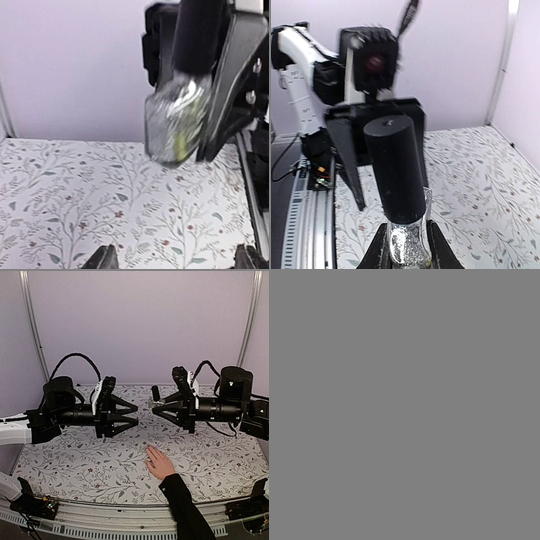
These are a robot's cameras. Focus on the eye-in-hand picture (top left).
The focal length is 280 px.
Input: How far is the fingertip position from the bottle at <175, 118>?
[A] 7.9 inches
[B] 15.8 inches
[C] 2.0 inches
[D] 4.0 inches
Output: C
